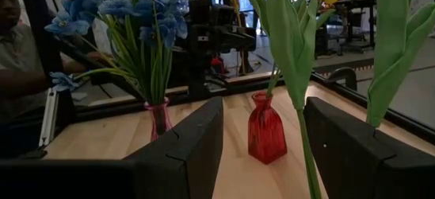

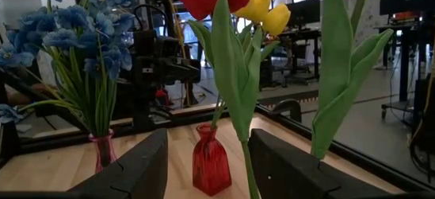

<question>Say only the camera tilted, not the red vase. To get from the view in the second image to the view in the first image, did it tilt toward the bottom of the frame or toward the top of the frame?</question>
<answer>Toward the bottom of the frame</answer>
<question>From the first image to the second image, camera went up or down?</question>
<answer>Up</answer>
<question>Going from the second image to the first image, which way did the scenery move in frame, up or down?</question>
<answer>Up</answer>
